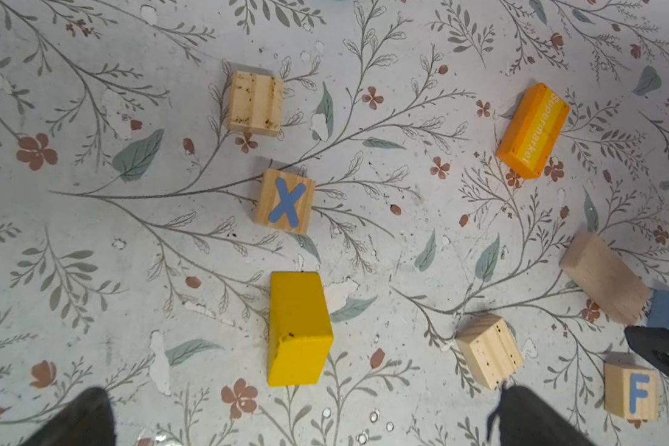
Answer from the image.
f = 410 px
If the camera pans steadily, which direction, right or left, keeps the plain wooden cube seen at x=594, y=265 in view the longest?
right

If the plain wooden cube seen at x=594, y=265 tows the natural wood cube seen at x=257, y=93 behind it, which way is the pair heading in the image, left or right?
right

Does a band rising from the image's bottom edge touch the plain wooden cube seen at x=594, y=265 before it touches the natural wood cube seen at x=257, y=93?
yes

